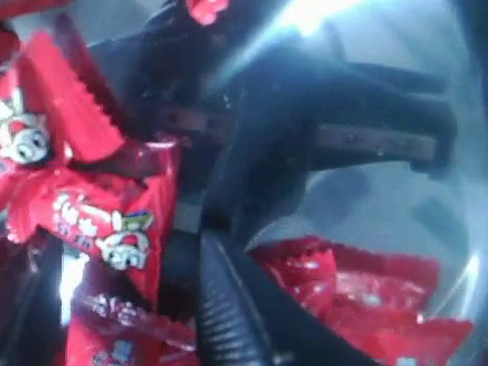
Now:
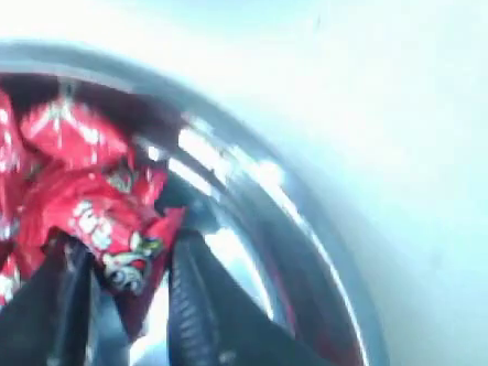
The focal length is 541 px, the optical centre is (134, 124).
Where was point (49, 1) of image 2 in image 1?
out of view
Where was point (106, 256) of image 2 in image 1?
moved
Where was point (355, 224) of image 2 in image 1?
out of view
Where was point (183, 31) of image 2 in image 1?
out of view
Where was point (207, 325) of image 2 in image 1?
on the gripper
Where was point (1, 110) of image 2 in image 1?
out of view
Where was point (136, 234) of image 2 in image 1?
moved
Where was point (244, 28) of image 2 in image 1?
out of view
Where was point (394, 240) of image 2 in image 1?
out of view
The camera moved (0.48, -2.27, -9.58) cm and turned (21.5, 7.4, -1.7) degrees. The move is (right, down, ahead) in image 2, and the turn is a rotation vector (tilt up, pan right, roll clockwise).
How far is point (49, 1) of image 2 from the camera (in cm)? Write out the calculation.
Same point in image 1: out of view, so can't triangulate
Depth ≈ 20.5 cm
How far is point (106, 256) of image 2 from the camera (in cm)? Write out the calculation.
Same point in image 1: it moved, so can't triangulate
Depth ≈ 10.0 cm
